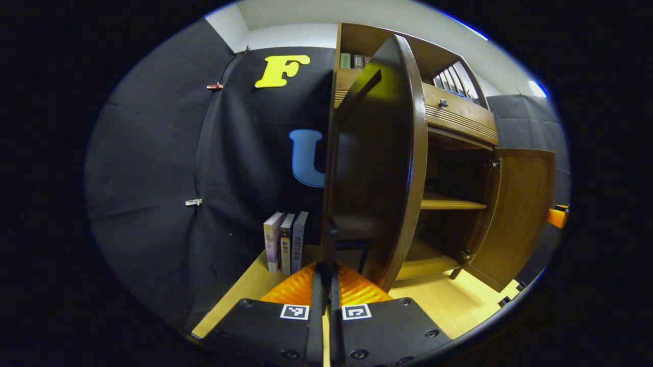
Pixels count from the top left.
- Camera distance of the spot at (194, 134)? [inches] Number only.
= 22.7
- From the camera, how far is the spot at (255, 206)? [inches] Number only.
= 31.9
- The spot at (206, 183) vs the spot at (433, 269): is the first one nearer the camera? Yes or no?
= No
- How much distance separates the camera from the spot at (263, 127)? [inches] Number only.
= 28.9
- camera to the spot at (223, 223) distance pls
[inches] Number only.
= 30.9
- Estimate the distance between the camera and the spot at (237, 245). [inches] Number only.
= 32.9
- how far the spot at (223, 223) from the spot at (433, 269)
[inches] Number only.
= 41.5
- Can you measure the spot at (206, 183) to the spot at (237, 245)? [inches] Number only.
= 18.2
